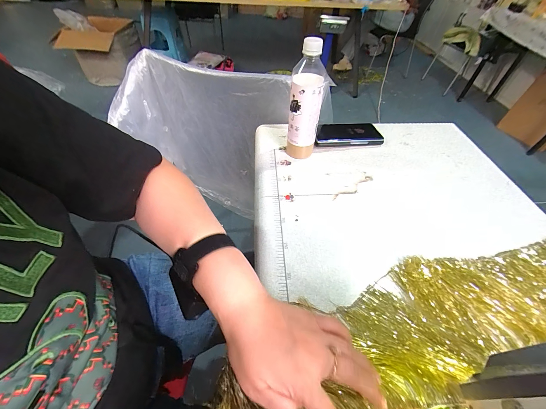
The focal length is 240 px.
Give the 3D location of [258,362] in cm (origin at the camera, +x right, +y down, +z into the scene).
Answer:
(-1.3, 13.6, 20.5)

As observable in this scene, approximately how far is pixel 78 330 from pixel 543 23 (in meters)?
2.986

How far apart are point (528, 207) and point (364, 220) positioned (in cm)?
30.9

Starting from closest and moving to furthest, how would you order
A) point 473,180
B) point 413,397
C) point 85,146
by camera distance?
1. point 85,146
2. point 413,397
3. point 473,180

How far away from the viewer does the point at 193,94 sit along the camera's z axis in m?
0.627

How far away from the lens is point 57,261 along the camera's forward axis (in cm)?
19.6

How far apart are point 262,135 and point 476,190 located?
470 millimetres

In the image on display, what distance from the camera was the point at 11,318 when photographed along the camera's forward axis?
0.540 feet

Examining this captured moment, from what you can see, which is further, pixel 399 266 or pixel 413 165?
pixel 413 165

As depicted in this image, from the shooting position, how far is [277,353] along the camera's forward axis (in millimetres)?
209

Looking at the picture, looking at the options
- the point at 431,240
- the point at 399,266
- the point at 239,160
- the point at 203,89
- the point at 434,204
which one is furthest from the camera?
the point at 239,160

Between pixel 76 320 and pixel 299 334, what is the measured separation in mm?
199

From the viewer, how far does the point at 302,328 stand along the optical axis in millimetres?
232

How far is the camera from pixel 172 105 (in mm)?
675

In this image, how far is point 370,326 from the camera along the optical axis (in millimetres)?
302

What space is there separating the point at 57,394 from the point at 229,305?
0.161m

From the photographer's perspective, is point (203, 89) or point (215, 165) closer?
point (203, 89)

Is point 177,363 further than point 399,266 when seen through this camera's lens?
Yes

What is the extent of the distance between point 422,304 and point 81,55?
2886 millimetres

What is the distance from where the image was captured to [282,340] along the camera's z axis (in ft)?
0.709

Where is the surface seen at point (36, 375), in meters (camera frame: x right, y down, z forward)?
(-0.177, 0.127, 0.178)

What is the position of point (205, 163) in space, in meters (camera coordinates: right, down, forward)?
(-0.233, -0.141, 0.832)

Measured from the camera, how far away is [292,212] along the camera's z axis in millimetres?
424
